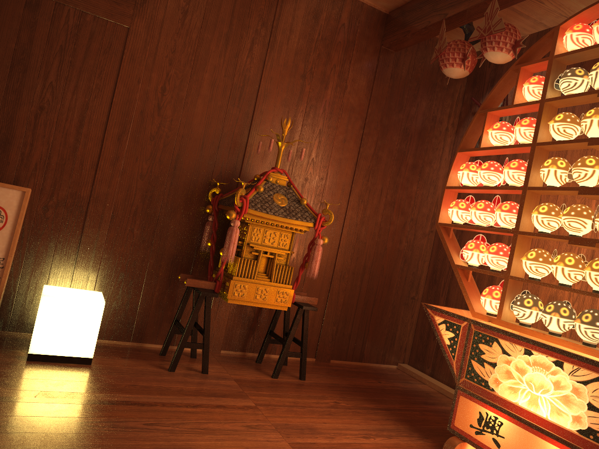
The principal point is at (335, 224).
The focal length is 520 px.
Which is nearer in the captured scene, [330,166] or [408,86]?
[330,166]

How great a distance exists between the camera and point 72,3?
2.79 metres

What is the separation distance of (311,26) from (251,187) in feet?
4.05

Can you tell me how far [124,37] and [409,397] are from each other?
2711 millimetres

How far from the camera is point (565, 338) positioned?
7.33 ft

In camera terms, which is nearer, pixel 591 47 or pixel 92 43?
pixel 591 47

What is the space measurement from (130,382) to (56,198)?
3.66 ft

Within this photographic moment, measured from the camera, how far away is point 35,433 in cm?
176

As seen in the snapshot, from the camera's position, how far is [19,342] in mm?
2671

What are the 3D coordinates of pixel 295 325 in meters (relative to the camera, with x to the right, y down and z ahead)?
(-0.24, 0.59, 3.02)

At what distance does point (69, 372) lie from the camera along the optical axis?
240cm

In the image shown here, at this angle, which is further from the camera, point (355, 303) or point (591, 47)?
point (355, 303)

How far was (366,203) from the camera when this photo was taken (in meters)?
3.73

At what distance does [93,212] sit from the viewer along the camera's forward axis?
290 cm

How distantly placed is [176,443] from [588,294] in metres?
1.72

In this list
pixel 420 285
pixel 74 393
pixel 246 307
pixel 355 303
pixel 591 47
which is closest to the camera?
pixel 74 393

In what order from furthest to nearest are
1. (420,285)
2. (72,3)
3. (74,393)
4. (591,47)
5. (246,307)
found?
(420,285), (246,307), (72,3), (591,47), (74,393)

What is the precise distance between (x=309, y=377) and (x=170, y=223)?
1.26m

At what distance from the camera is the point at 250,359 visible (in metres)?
3.30

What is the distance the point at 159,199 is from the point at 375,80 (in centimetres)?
171

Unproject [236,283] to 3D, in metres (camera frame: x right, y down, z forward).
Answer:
(-0.54, 0.32, 2.81)

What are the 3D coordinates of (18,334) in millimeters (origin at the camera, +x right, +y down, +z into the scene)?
(-1704, 592, 2777)

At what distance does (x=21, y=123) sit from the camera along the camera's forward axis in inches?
107
